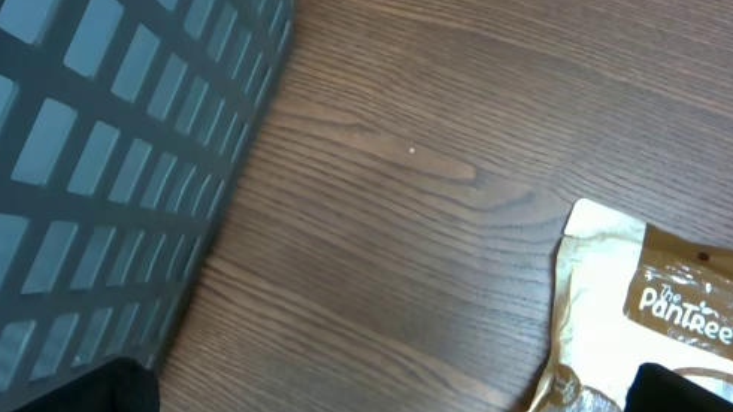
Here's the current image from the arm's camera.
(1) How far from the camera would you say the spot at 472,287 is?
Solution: ~12.0 inches
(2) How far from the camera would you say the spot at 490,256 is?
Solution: ~12.0 inches
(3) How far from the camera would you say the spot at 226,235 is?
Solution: ~13.1 inches
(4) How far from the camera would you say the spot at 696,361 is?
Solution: ~10.2 inches
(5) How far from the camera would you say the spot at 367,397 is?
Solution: ~12.0 inches
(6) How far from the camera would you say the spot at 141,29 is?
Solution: ~6.7 inches
